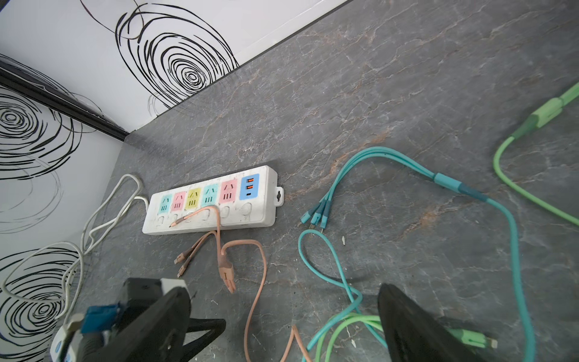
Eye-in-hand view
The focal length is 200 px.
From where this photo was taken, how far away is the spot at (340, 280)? around 21.8 centimetres
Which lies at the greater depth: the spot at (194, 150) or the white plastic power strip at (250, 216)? the spot at (194, 150)
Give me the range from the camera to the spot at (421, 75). around 24.7 centimetres
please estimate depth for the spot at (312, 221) around 24.8 centimetres
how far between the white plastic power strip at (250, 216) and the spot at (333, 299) around 13.5 centimetres
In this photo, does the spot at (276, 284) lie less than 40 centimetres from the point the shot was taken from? yep
